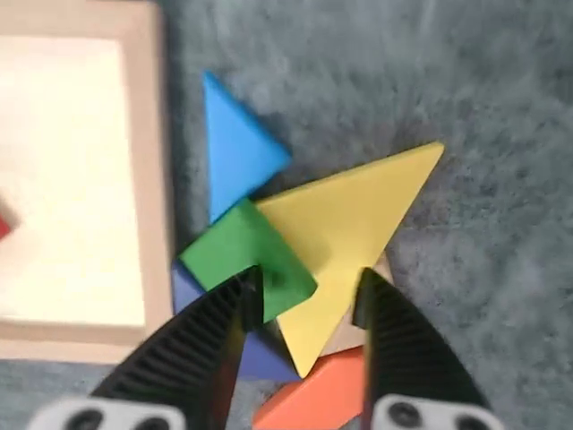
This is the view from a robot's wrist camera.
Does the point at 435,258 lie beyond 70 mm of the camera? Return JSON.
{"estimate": true}

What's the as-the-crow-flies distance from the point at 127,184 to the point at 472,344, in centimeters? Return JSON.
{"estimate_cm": 13.6}

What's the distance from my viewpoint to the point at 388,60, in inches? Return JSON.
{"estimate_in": 4.7}

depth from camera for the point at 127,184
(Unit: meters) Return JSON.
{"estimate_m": 0.132}

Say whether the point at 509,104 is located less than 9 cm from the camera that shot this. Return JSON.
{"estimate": false}

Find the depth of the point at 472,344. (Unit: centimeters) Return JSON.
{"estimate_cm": 15.3}

